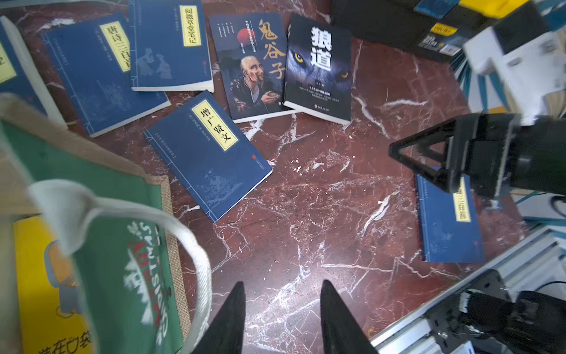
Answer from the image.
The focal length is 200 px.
**Alignment to the yellow cartoon book @ <56, 332>, two components please: lateral and vertical. Answer in a sentence.**
To aim the arm at the yellow cartoon book @ <56, 332>, jog it 26.4 cm to the left and 16.8 cm down.

**Report the horizontal and vertical correction that brings the gripper in line with the dark portrait book @ <250, 38>. Answer in a sentence.**
In the wrist camera view, aligning the jaws with the dark portrait book @ <250, 38> takes a move of 6.3 cm to the left and 13.9 cm up.

**What's the distance from the claw tips to the blue book @ <207, 151>? Tell me briefly.**
Distance from the fingertips to the blue book @ <207, 151>: 29.3 cm.

**Determine the axial distance between the fingertips and the yellow cartoon book @ <56, 332>. Answer in a sentence.**
The approach-axis offset between the TCP and the yellow cartoon book @ <56, 332> is 6.7 cm.

